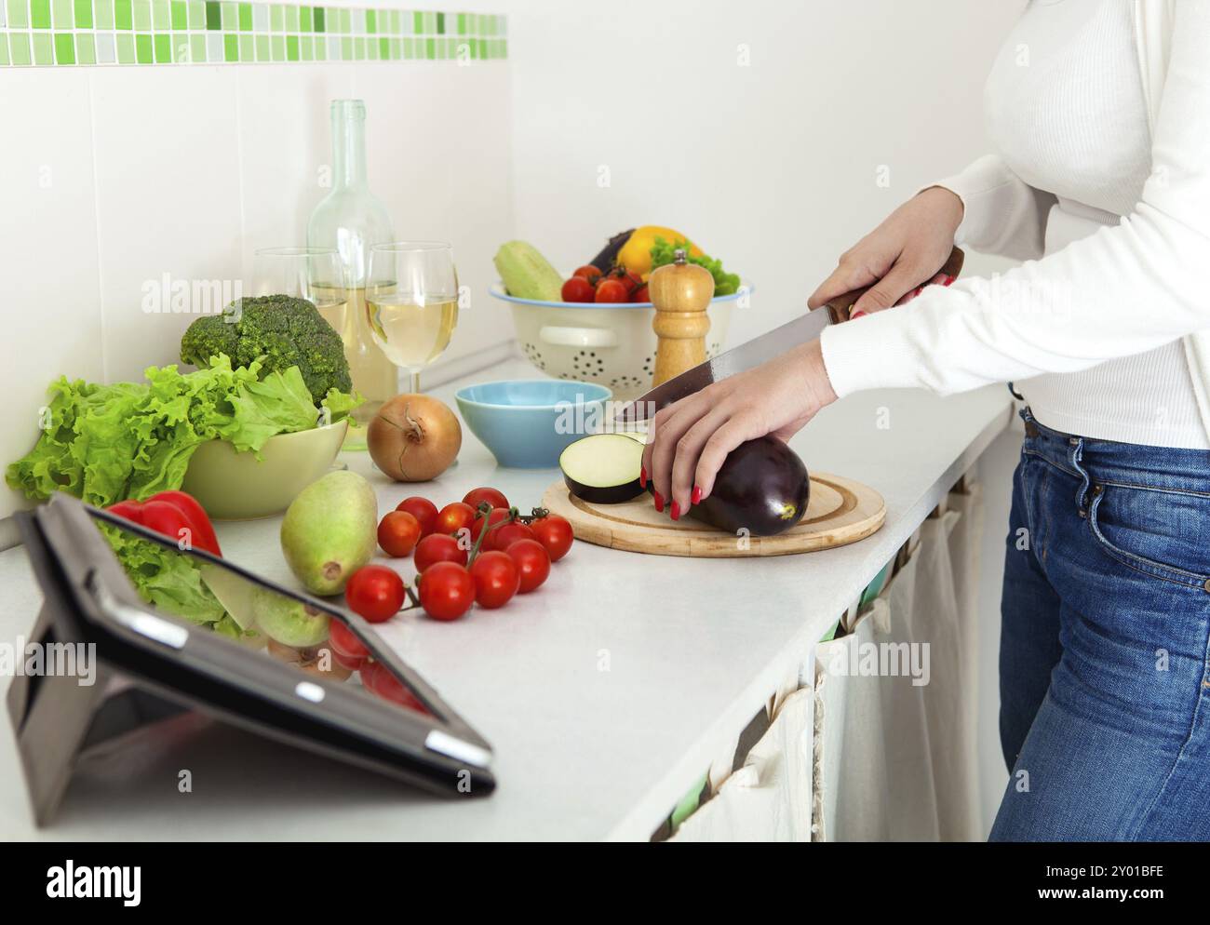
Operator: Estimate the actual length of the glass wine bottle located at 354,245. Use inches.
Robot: Estimated 11.3 in.
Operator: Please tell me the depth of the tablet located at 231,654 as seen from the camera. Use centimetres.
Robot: 104.5 cm.
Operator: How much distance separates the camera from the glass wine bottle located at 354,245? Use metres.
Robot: Somewhere near 1.731 m.
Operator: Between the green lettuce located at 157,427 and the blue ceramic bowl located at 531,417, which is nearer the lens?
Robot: the green lettuce
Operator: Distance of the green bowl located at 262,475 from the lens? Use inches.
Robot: Roughly 57.5 in.
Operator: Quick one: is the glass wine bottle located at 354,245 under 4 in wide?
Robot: Yep.
